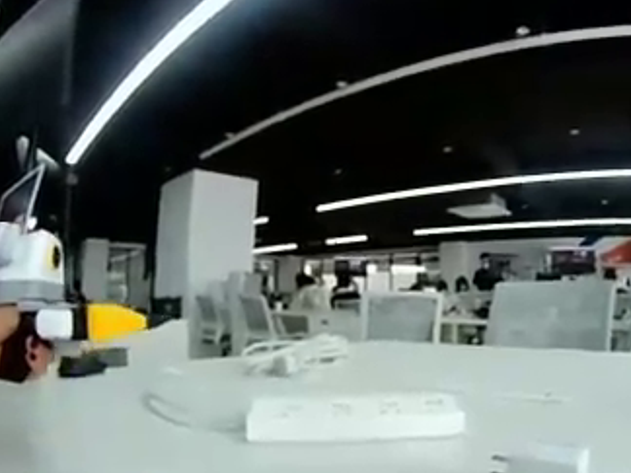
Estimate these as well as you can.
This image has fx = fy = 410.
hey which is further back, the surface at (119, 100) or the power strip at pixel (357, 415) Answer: The surface at (119, 100)
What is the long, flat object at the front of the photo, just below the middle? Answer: A white power strip
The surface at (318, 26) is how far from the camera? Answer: Roughly 276 centimetres
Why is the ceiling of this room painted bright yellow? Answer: It isn't; the ceiling is black.
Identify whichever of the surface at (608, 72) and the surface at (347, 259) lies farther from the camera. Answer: The surface at (347, 259)
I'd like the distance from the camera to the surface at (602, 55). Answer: Roughly 232 centimetres
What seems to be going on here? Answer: A device with a yellow tip is being held at the left over a white table, but the exact task isn't clear.
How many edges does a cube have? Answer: Twelve
